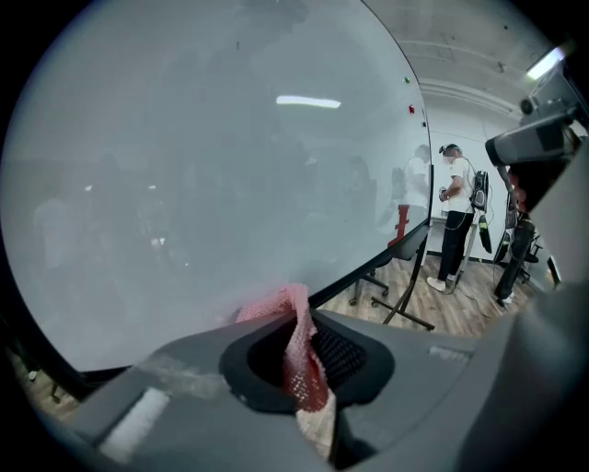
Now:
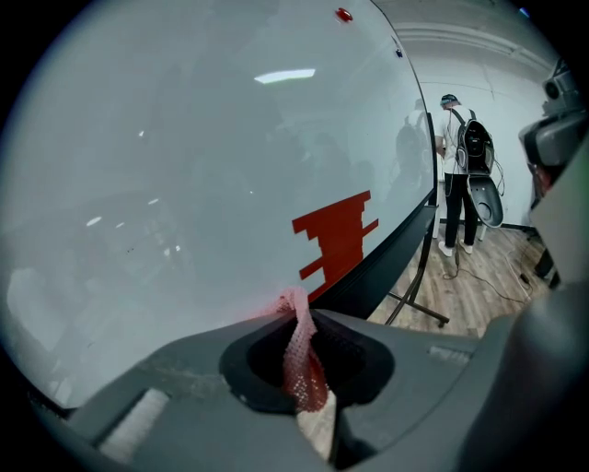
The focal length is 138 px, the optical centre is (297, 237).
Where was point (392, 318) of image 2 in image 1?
[386, 323]
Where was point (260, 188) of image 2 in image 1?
[397, 191]
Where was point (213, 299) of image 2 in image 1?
[384, 224]
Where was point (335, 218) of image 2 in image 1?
[403, 211]
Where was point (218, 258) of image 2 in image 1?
[389, 208]
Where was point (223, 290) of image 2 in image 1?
[386, 222]
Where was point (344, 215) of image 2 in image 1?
[405, 211]
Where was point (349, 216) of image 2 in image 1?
[405, 212]
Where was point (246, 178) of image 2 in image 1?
[396, 187]
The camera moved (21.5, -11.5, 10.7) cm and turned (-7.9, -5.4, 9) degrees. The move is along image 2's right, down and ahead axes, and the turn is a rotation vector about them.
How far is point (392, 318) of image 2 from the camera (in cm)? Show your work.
In image 1: (386, 323)
Lens distortion: too large to triangulate
Depth by eye ≈ 64.4 cm
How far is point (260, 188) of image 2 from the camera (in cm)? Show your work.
In image 1: (397, 191)
Lens distortion: too large to triangulate
Depth by eye ≈ 8.1 cm
